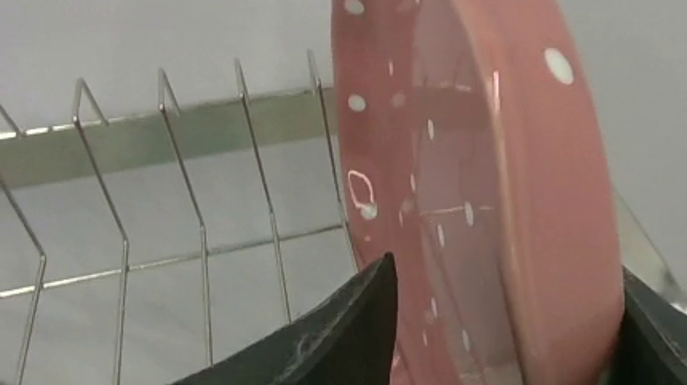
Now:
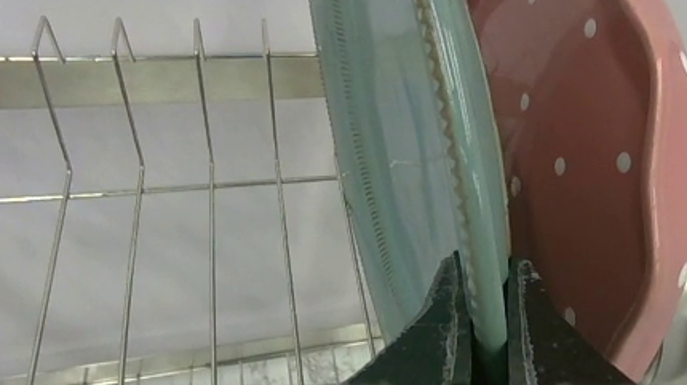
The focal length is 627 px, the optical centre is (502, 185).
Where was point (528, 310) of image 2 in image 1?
on the gripper
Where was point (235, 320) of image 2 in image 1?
out of view
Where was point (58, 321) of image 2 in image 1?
out of view
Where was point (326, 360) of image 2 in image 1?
out of view
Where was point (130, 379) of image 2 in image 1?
out of view
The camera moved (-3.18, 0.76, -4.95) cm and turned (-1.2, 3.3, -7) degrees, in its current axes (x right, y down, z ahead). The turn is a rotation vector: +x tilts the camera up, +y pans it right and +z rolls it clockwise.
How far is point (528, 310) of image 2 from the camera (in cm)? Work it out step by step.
Same point in image 1: it moves with the camera, so can't triangulate
Depth ≈ 10.6 cm
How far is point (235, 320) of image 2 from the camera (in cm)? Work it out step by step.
Same point in image 1: out of view, so can't triangulate
Depth ≈ 53.5 cm
